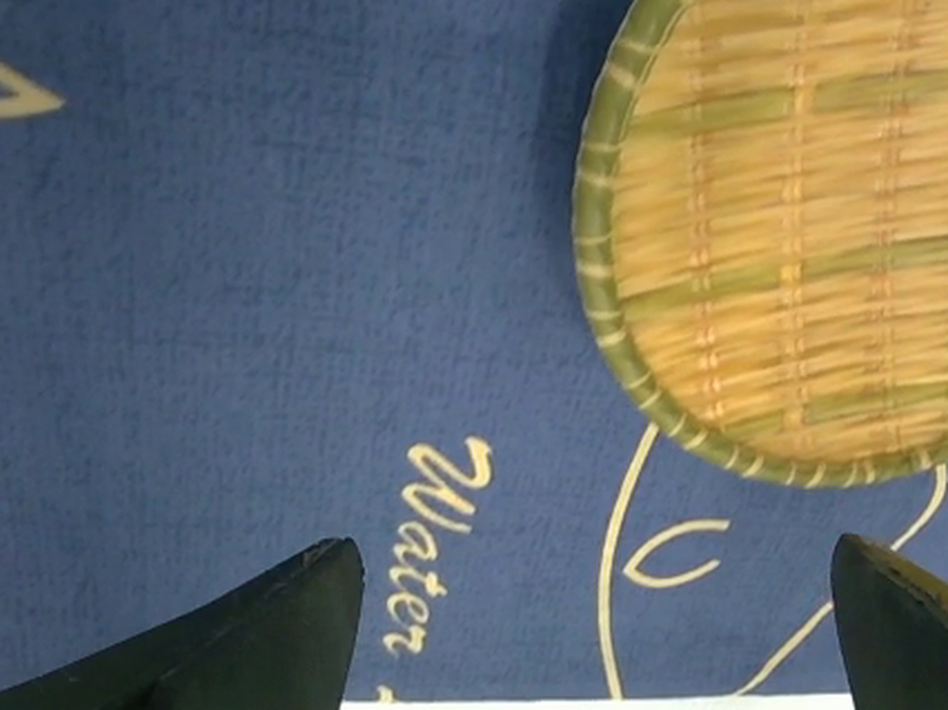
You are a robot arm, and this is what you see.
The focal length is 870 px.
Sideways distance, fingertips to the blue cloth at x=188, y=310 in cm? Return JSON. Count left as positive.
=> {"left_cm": 10.3}
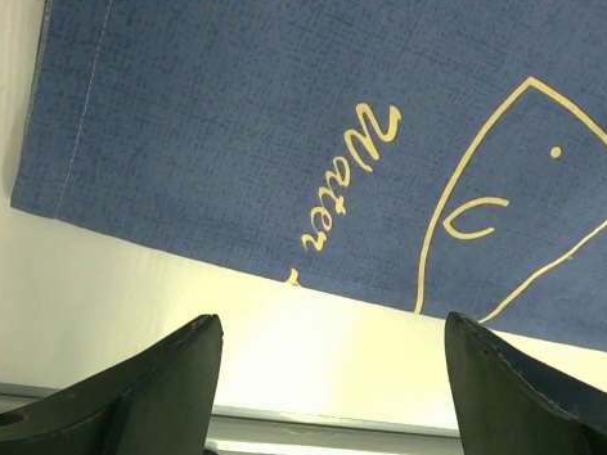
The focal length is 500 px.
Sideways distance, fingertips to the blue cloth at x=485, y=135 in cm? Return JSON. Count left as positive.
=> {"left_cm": -8.3}
